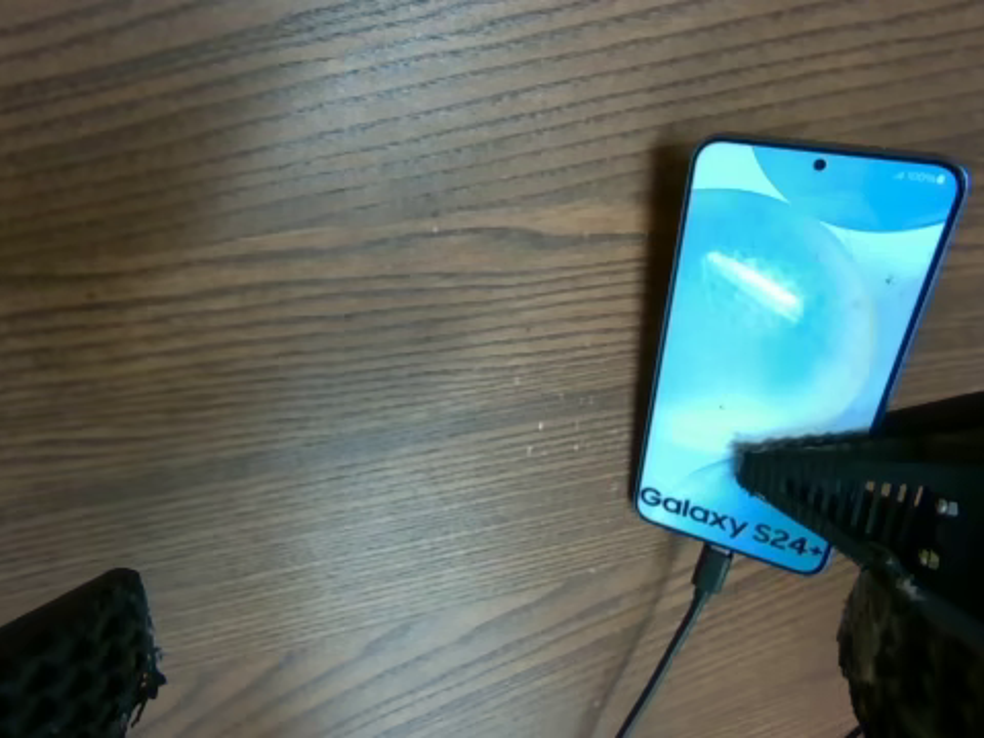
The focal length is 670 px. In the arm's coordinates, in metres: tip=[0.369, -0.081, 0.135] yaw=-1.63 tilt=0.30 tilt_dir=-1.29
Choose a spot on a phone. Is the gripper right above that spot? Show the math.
Phone: pixel (814, 222)
Where the gripper would land: (353, 326)
Gap right in the image ~ 0.137 m
Gap up in the image ~ 0.038 m
Image right, in the arm's axes = (cos(yaw), sin(yaw)) = (cos(-1.63), sin(-1.63)) = (-0.059, -0.998)
Image up, in the arm's axes = (-sin(yaw), cos(yaw)) = (0.998, -0.059)
Move = gap right * image right + gap up * image up = 0.137 * (-0.059, -0.998) + 0.038 * (0.998, -0.059) = (0.030, -0.139) m
New position = tip + move = (0.369, -0.081) + (0.030, -0.139) = (0.399, -0.220) m
Length of the move = sqrt(0.030**2 + (-0.139)**2) = 0.142 m
Lined up (within 0.02 m)? 0.142 >= 0.02, so no
